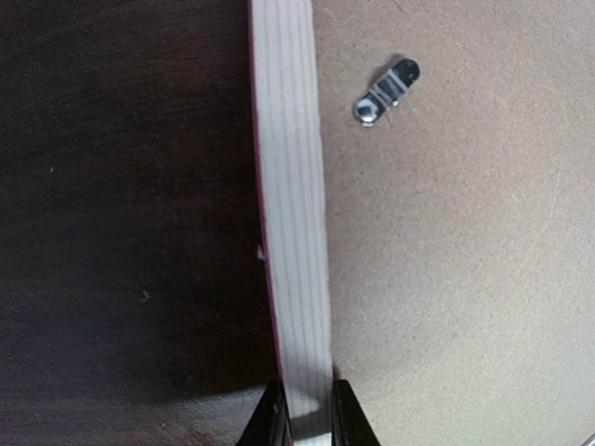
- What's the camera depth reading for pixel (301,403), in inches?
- As far as I can tell, pixel (301,403) is 3.5 inches from the camera.
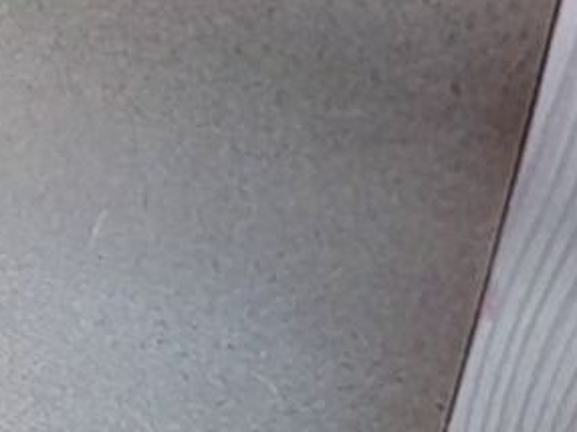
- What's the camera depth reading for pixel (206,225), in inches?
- As far as I can tell, pixel (206,225) is 3.5 inches from the camera.
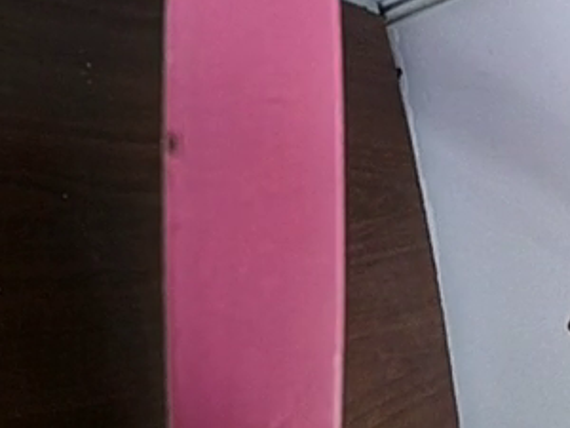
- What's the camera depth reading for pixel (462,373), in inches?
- As far as I can tell, pixel (462,373) is 31.9 inches from the camera.
